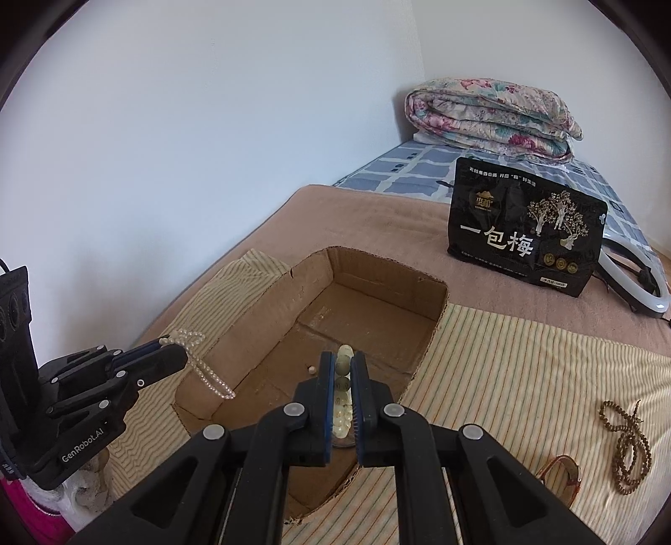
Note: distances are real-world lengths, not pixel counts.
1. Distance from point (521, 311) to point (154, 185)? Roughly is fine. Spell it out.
fifty-eight centimetres
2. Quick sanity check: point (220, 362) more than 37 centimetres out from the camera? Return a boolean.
false
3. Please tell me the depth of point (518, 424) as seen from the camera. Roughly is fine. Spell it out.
eighteen centimetres
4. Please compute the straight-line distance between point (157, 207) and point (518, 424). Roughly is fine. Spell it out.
fifty-seven centimetres
